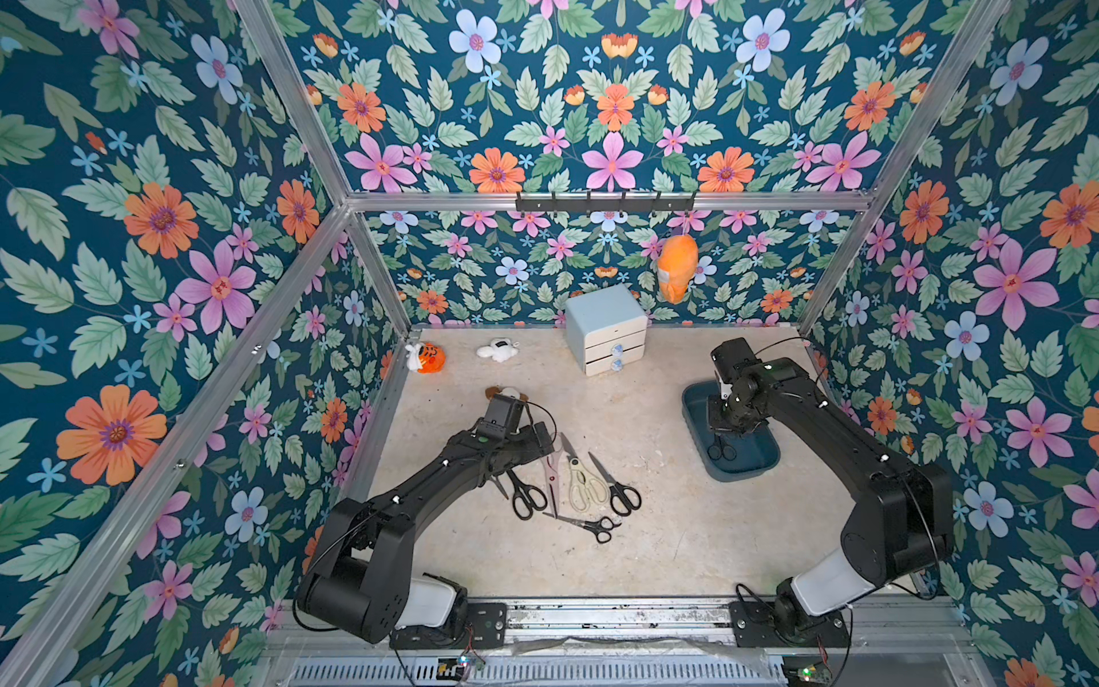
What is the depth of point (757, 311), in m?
1.228
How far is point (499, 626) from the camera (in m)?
0.750
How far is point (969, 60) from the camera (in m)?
0.735
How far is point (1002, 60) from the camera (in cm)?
68.4
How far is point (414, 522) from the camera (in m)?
0.469
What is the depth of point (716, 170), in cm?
91.8
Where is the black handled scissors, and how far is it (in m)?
(624, 500), 0.902 m
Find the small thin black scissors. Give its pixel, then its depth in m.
(602, 528), 0.861 m
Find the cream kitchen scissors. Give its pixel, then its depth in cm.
(585, 485), 91.6 cm
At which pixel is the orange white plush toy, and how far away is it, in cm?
(425, 358), 108.5 cm
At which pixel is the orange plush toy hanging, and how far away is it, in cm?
(679, 261), 98.3 cm
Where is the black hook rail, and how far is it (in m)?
(553, 205), 0.936 m
